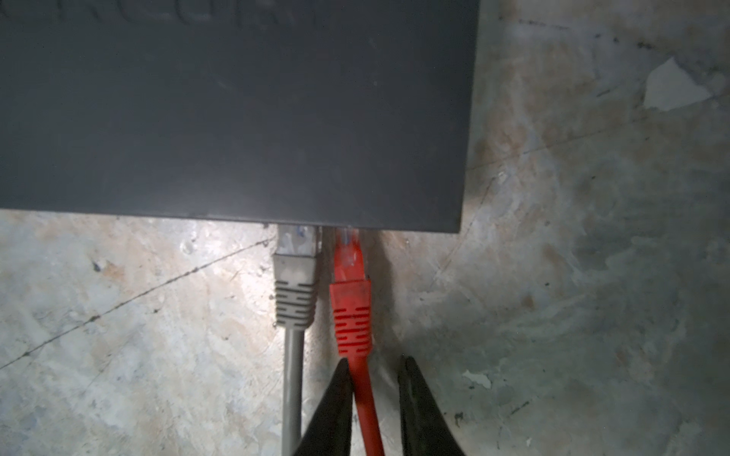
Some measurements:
Operator: Which way must you shift to be aligned with the gray plug at (296, 296): left or right?
Robot: left
Operator: How much do I need to move up or down, in my own frame, to center the gripper on the red plug at (351, 311)?
Robot: up: 26 mm
Operator: L/R offset to the red plug at (351, 311) from the tips?
Robot: left: 7 mm
